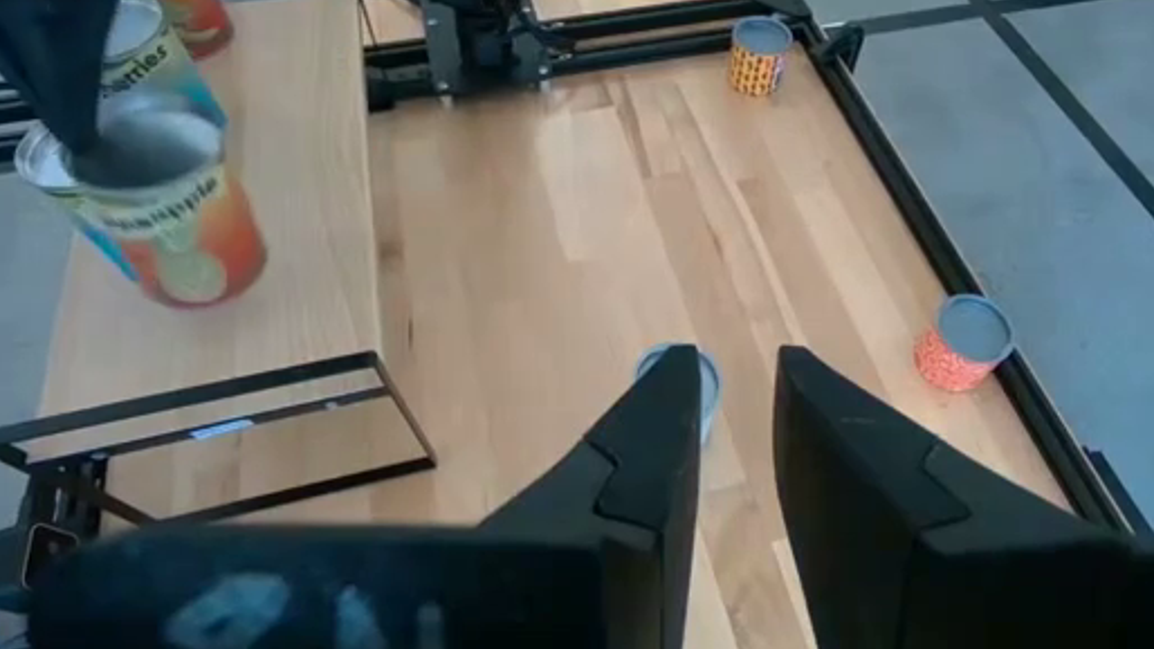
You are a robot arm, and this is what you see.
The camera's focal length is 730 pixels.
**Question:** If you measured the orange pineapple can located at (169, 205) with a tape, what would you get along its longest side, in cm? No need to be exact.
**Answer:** 12 cm

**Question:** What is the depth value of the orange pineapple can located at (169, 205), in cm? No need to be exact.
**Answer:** 35 cm

